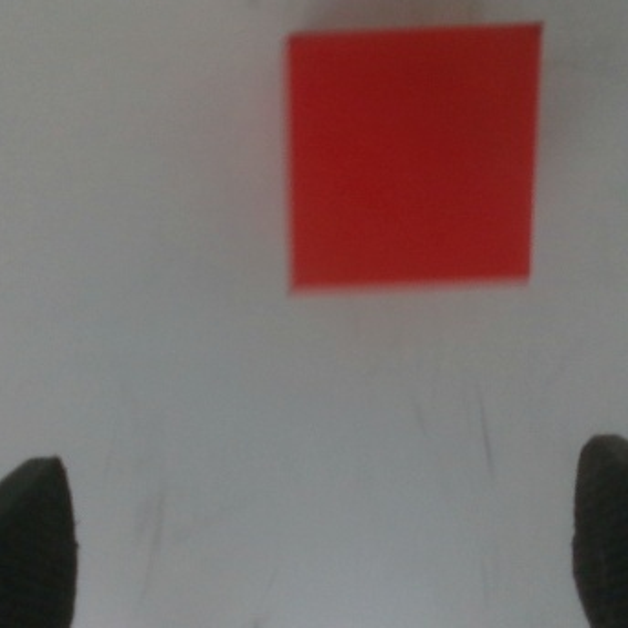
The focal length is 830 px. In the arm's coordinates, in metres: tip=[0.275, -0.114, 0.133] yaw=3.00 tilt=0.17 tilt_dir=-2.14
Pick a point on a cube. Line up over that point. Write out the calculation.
Cube: at (415, 154)
Spot straight below the gripper: (294, 330)
Error right in the image ≈ 0.023 m
Error up in the image ≈ 0.049 m
Image right, in the arm's axes = (cos(yaw), sin(yaw)) = (cos(3.00), sin(3.00)) = (-0.990, 0.141)
Image up, in the arm's axes = (-sin(yaw), cos(yaw)) = (-0.141, -0.990)
Move = error right × image right + error up × image up = 0.023 × (-0.990, 0.141) + 0.049 × (-0.141, -0.990) = (-0.030, -0.045) m
Goal = tip + move = (0.275, -0.114) + (-0.030, -0.045) = (0.245, -0.159) m
Distance to move = √((-0.030)² + (-0.045)²) = 0.054 m
Already lined up (within 0.02 m)? 0.054 ≥ 0.02, so no
